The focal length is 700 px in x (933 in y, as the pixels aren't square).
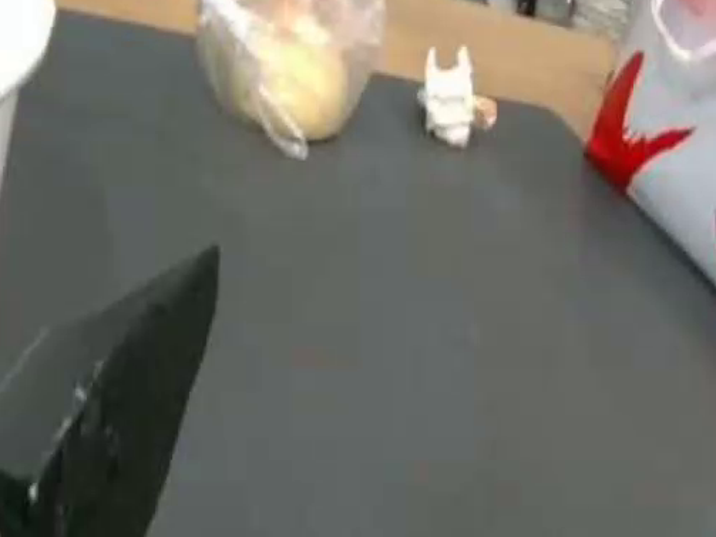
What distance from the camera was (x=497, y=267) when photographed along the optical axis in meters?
0.417

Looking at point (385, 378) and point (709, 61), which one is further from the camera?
point (709, 61)

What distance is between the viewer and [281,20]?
1.343 ft

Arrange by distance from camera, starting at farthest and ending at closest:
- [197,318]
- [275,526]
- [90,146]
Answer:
1. [90,146]
2. [275,526]
3. [197,318]

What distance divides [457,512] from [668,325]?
22.7cm

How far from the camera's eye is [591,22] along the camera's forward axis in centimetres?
194.0

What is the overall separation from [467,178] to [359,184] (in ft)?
0.308

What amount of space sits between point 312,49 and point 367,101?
0.118m

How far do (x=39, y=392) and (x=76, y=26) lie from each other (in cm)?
42.4

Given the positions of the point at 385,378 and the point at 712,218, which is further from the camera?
the point at 712,218

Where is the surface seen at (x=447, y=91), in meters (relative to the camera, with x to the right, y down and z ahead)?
(0.066, -0.096, 0.502)

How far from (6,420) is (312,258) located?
278mm

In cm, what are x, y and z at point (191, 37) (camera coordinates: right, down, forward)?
(-11.7, -12.2, 50.8)

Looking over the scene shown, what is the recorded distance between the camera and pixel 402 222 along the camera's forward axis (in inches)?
16.46

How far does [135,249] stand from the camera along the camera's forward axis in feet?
1.079

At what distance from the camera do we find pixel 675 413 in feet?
1.180

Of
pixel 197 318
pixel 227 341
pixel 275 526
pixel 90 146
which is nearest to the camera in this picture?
pixel 197 318

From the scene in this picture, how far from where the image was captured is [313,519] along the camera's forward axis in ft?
0.823

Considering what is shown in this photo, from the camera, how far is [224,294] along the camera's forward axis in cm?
32.3

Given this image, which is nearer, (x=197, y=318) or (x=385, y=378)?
(x=197, y=318)

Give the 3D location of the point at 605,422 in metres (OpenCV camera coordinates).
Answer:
(0.125, 0.058, 0.338)

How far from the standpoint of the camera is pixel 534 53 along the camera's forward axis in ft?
2.642

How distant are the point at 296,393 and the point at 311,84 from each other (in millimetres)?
178
